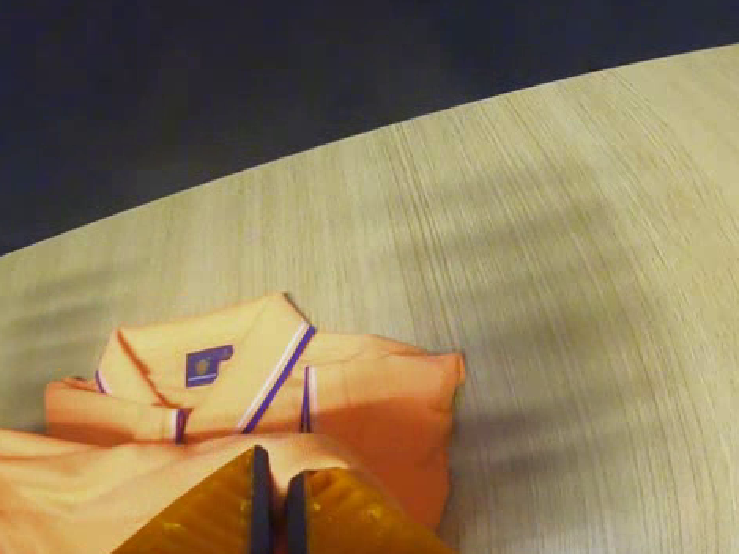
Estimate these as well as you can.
Operator: Camera-to-point at x=164, y=62 range?
Robot: About 310 millimeters
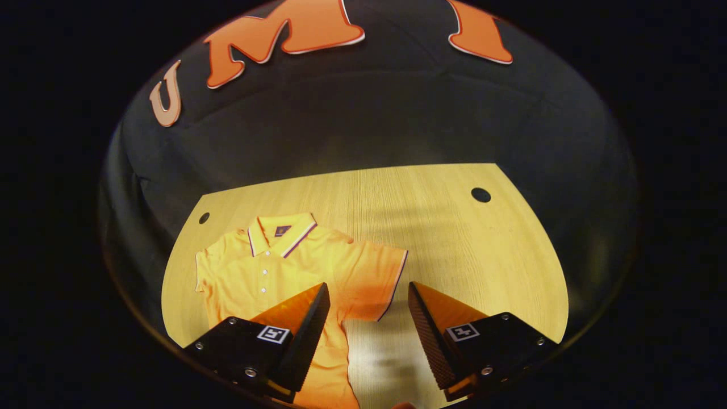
Operator: Camera-to-point at x=237, y=251 range?
Robot: About 323 millimeters
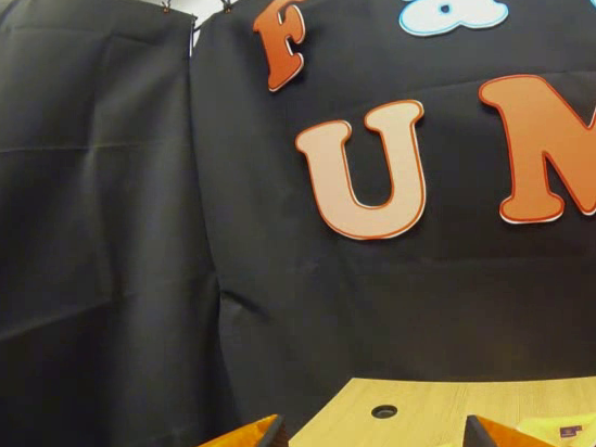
Operator: Camera-to-point at x=254, y=174 range?
Robot: About 914 millimeters
